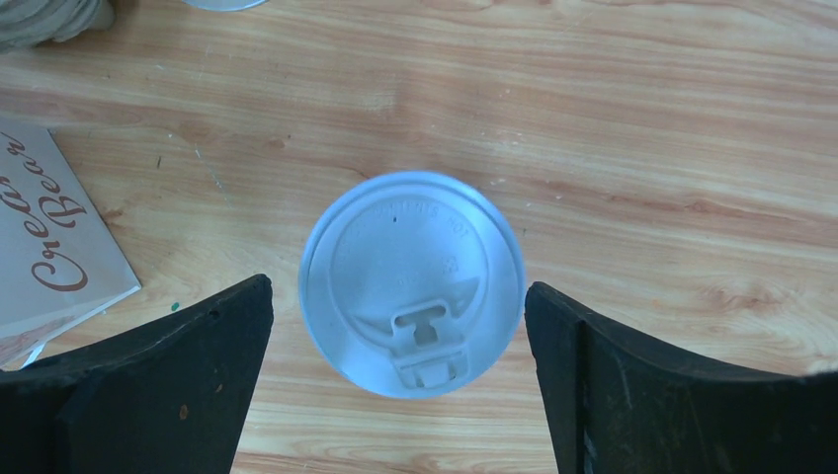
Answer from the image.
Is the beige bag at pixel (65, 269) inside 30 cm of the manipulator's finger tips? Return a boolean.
True
